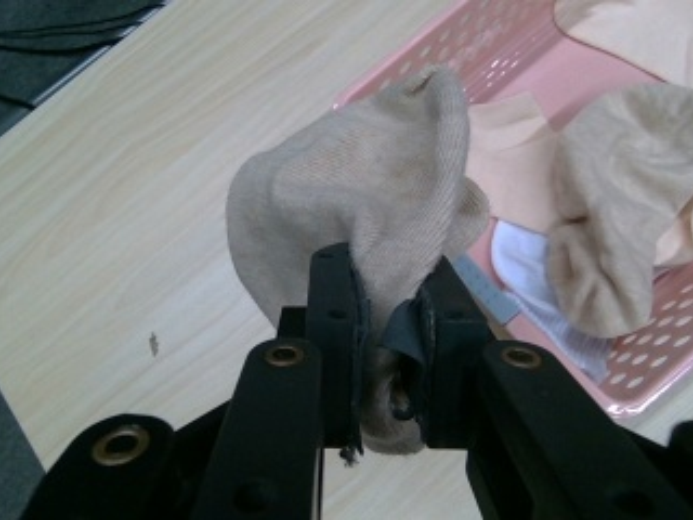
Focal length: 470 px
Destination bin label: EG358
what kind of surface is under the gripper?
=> It's a pale tabletop with a wood-grain finish.
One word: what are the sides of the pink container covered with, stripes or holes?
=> Holes
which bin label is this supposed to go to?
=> It should go to the bin labelled EG358.
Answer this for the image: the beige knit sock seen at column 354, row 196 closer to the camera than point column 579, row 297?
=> Yep.
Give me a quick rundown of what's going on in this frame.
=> A black two-jaw gripper is holding a greyish-beige sock above a light wood-look surface. Next to it is a pink plastic basket with more socks in it, in beige, pale cream and white.
